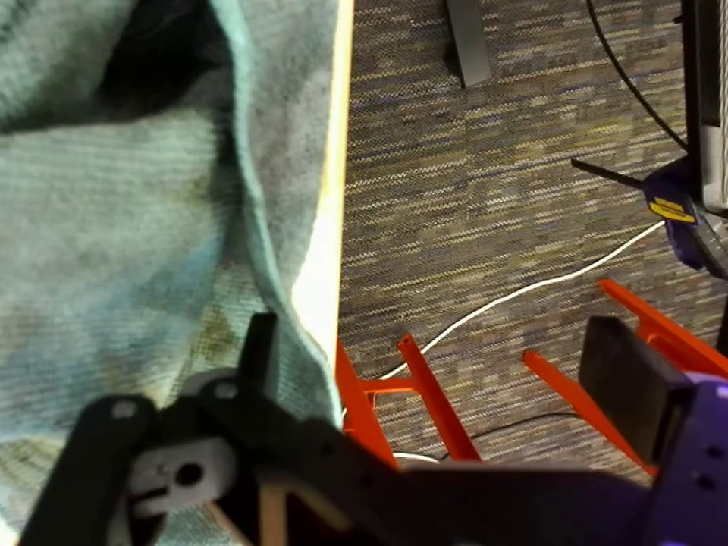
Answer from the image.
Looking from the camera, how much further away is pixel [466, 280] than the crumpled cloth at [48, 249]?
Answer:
135.6 centimetres
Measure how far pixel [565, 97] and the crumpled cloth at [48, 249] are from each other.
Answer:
140.0 centimetres
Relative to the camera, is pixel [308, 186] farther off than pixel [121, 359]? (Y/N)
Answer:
Y
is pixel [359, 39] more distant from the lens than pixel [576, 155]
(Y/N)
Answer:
N
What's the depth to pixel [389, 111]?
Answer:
121.7 centimetres
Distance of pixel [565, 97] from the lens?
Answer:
132.9 centimetres
